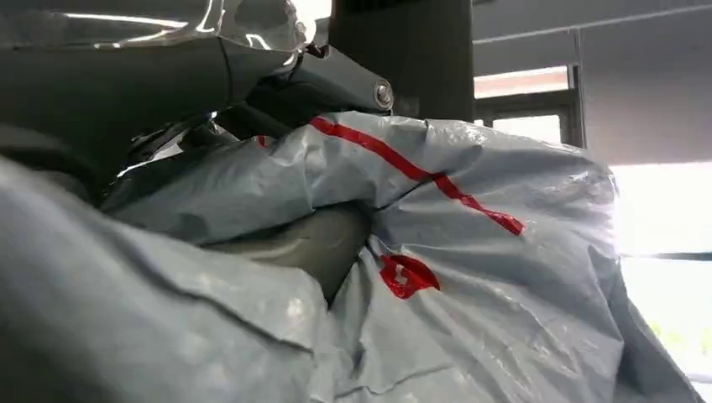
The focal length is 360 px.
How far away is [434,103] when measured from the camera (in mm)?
319

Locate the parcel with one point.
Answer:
(504, 277)
